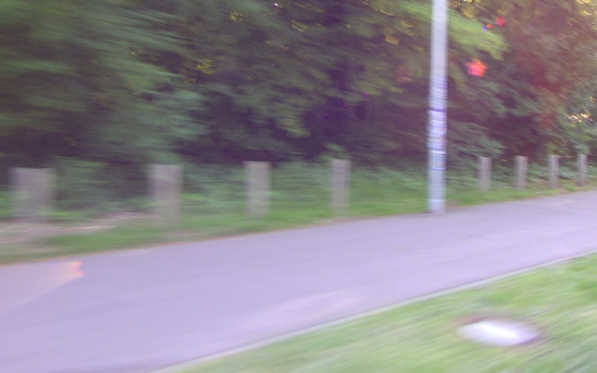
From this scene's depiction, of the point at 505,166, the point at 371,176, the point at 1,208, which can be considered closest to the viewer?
the point at 1,208

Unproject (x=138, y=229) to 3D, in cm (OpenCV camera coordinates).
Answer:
(-200, 52, 750)

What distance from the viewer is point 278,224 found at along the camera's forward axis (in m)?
8.61

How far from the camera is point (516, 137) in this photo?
18.3 m

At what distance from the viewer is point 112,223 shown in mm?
7944

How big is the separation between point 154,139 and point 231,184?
1.61m

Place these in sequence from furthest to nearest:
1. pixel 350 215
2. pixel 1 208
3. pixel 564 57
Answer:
pixel 564 57 > pixel 350 215 > pixel 1 208

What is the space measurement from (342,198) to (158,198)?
2936mm

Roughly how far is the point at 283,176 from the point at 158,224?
461 cm

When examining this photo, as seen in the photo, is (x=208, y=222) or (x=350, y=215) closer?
(x=208, y=222)

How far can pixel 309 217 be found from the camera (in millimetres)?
9140

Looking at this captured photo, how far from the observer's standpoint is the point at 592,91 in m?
18.7

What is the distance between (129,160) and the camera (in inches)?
409

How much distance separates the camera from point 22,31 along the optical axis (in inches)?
317

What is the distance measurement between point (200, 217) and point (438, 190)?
6346mm

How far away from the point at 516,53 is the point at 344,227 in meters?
9.79

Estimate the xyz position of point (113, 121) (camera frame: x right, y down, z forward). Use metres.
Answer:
(-2.81, -0.95, 8.98)

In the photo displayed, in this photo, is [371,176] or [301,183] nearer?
[301,183]

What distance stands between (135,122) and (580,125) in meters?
15.5

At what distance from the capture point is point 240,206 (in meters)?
9.61

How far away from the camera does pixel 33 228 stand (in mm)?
6591

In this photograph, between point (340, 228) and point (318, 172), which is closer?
point (340, 228)

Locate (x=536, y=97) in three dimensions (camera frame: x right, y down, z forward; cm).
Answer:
(636, -231, 1619)
